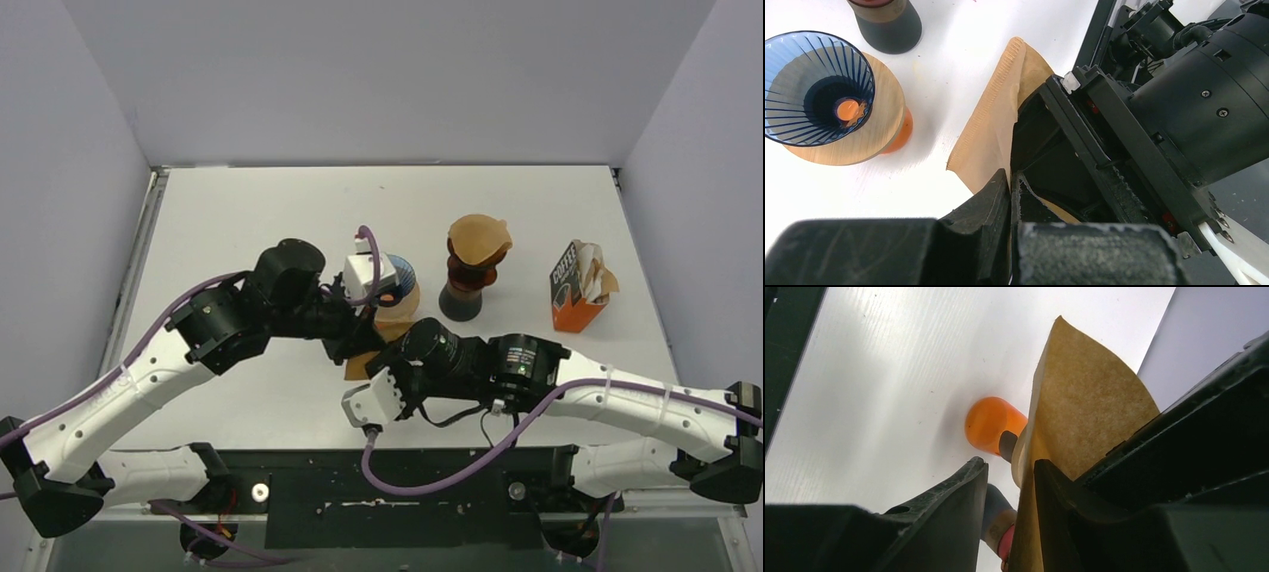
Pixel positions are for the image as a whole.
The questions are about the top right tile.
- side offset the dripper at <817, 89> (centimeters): 19.4 to the left
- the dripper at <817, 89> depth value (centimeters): 24.7
